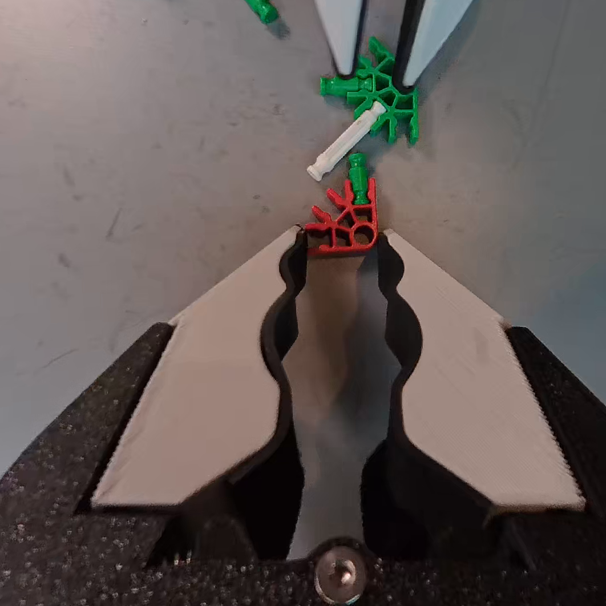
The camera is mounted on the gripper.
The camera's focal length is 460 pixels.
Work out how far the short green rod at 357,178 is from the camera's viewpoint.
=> About 5.9 in
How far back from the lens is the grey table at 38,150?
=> About 6.5 in
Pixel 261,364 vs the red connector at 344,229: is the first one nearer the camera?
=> Yes
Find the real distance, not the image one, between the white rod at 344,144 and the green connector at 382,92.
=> About 0.9 in
